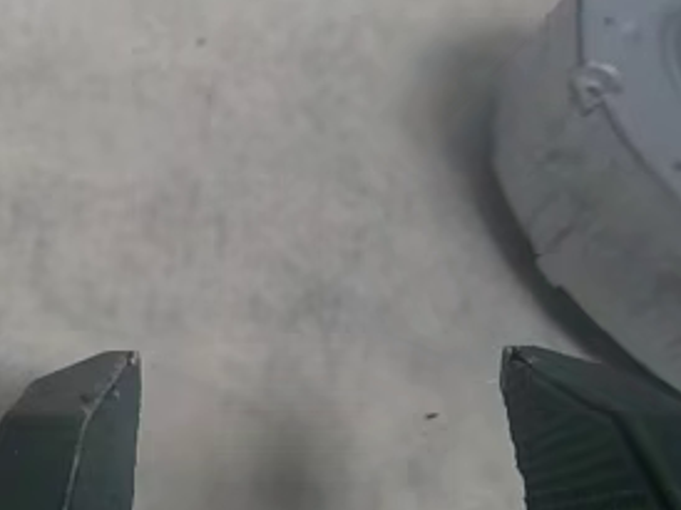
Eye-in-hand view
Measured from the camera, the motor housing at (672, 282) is 15 cm away.
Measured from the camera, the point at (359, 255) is 15 cm away.
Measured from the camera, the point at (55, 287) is 12 cm away.
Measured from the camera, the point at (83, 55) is 15 cm away.
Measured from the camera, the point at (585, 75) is 15 cm away.
